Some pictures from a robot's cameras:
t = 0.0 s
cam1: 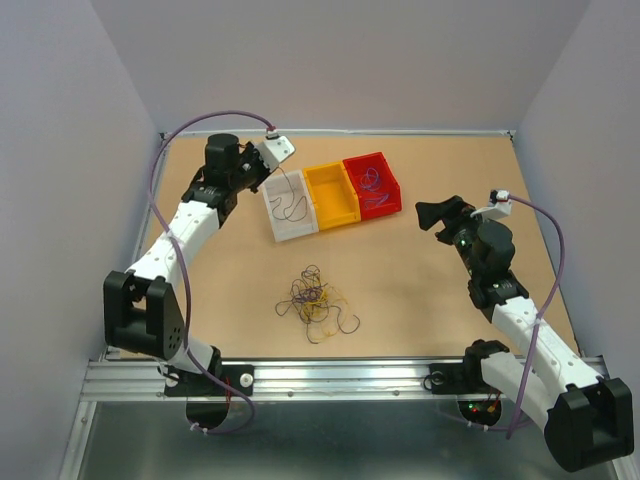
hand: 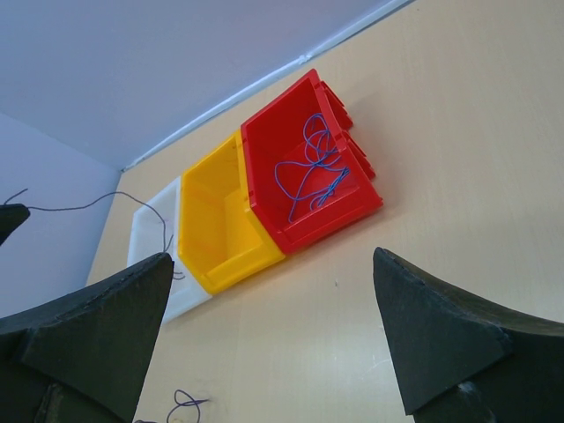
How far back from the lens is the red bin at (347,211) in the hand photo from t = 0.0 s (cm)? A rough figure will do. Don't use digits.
thirty-five centimetres
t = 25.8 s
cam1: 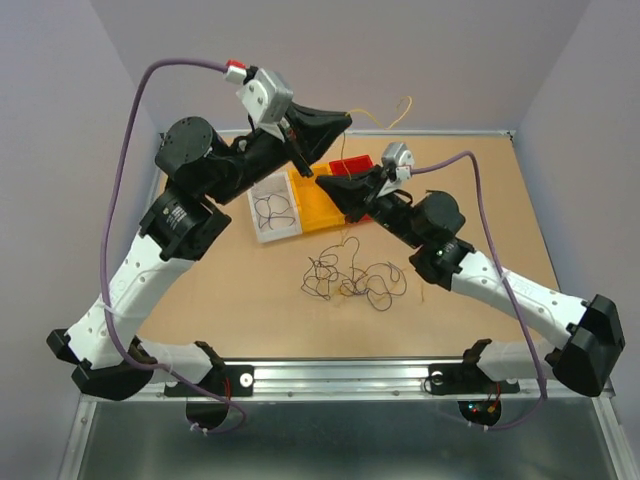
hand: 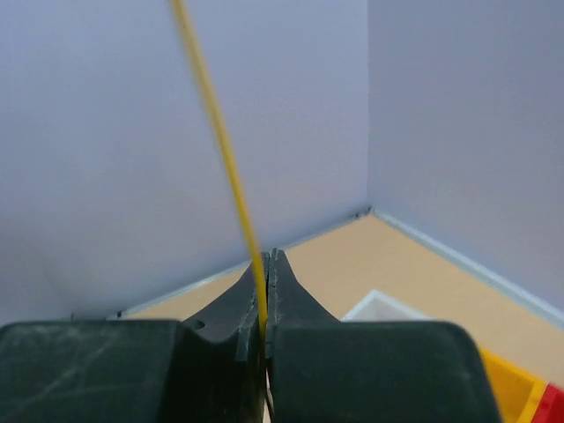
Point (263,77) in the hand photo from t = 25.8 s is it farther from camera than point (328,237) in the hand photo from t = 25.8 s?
no
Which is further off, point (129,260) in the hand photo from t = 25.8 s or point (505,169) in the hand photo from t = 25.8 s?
point (129,260) in the hand photo from t = 25.8 s
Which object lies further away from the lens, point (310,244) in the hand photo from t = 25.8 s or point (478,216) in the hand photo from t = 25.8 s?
point (310,244) in the hand photo from t = 25.8 s
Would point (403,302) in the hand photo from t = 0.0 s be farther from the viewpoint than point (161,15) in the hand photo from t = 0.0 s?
no
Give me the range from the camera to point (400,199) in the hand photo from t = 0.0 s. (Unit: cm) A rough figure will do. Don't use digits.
thirty-five centimetres
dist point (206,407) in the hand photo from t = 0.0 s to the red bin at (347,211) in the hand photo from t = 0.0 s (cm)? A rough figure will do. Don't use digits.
twenty-eight centimetres
